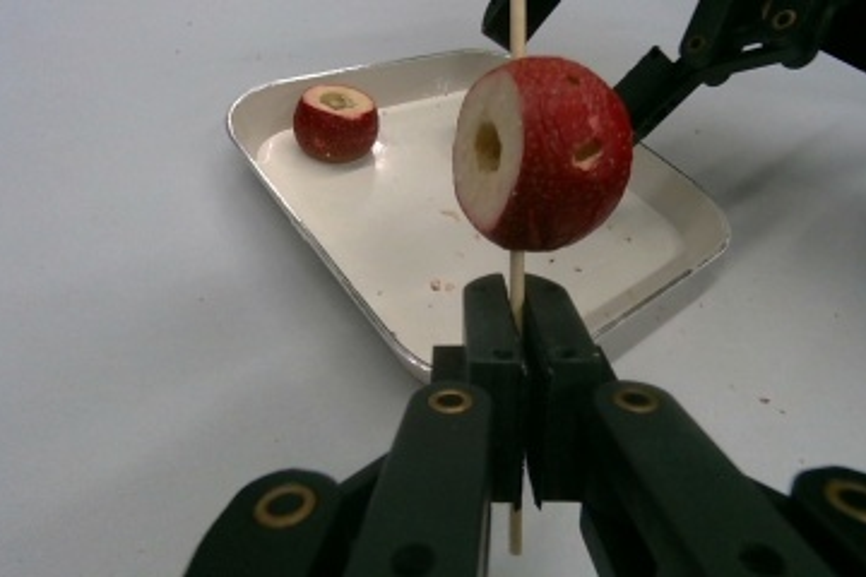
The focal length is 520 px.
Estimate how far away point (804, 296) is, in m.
0.208
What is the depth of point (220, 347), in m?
0.141
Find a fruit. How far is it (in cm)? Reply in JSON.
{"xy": [542, 157], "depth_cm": 7.1}
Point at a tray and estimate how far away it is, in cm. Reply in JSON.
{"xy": [371, 210], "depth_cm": 18.5}
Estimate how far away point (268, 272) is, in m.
0.161
